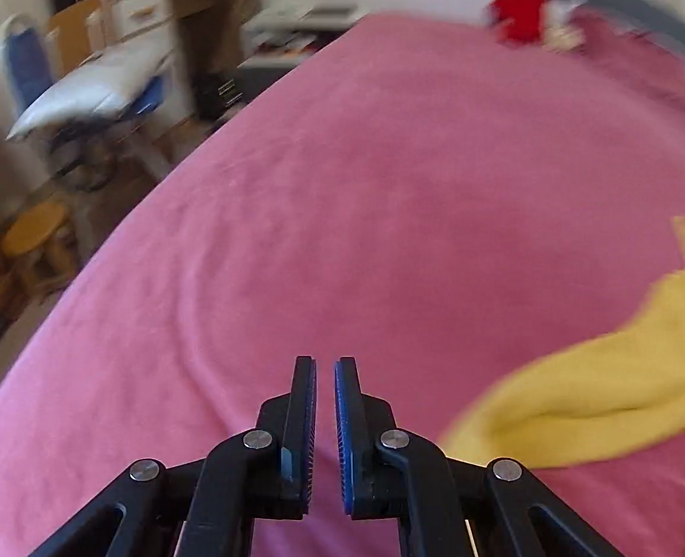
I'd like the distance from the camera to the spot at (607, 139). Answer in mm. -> about 462mm
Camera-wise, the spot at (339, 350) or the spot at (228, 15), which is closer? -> the spot at (339, 350)
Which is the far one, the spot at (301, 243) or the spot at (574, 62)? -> the spot at (574, 62)
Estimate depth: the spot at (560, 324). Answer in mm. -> about 243mm
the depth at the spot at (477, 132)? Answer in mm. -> about 436mm
